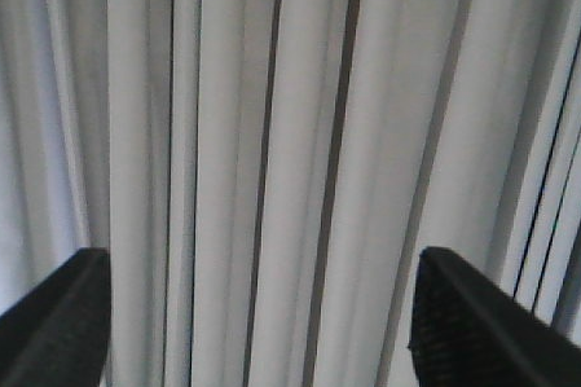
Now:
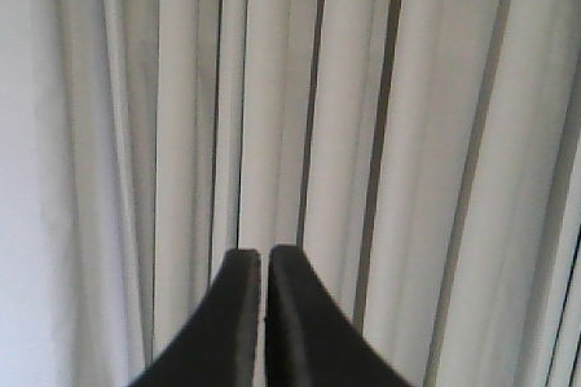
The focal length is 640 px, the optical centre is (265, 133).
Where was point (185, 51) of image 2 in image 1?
[138, 58]
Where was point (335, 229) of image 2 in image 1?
[297, 230]
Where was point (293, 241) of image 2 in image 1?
[255, 240]
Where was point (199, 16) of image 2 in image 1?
[152, 20]
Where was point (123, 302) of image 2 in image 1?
hidden
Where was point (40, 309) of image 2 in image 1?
out of view
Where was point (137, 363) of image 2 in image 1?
hidden
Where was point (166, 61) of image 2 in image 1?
[118, 70]
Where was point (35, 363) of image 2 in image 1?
out of view
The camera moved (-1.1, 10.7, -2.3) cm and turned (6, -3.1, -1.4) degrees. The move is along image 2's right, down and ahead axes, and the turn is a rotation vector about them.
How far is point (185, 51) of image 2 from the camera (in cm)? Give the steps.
Same point in image 1: (138, 58)
Lens distortion: small
With the camera's turn undone = (138, 58) rotated by (-6, 3.1, 1.4) degrees = (175, 123)
Shift in y = 123 - 51 = 72 px
Pixels from centre = 123 - 133 = -10 px
Depth = (focal length * move down - pixels from centre * move ahead) / shift = (640 * 10.7 - (-10) * (-2.3)) / 72 = (6848 - 23) / 72 = 6825 / 72 = 94.8 cm
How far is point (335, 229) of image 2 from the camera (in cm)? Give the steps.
Same point in image 1: (297, 230)
Lens distortion: small
With the camera's turn undone = (297, 230) rotated by (-6, 3.1, 1.4) degrees = (330, 302)
Shift in y = 302 - 229 = 73 px
Pixels from centre = 302 - 133 = 169 px
Depth = (focal length * move down - pixels from centre * move ahead) / shift = (640 * 10.7 - 169 * (-2.3)) / 73 = (6848 - (-388.7)) / 73 = 7236.7 / 73 = 99.1 cm
